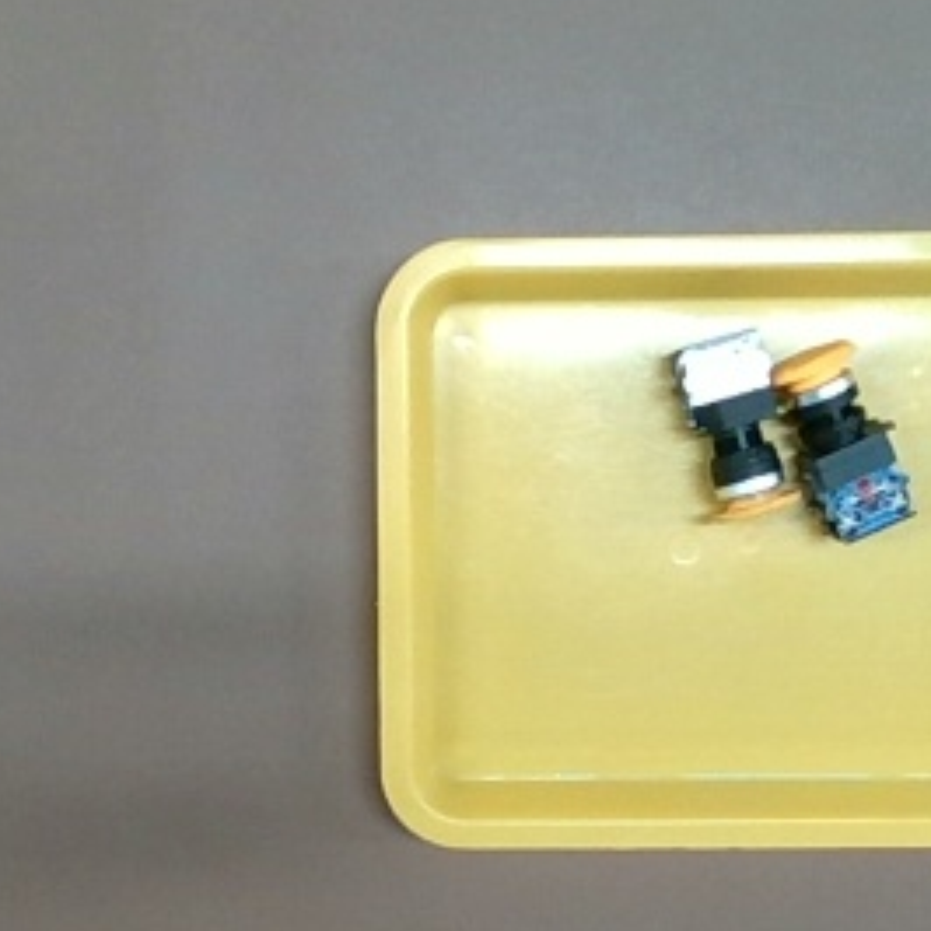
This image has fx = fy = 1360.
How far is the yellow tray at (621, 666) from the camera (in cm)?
58.6
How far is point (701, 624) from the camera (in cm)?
61.3
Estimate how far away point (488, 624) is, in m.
0.62
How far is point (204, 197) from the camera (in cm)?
58.6
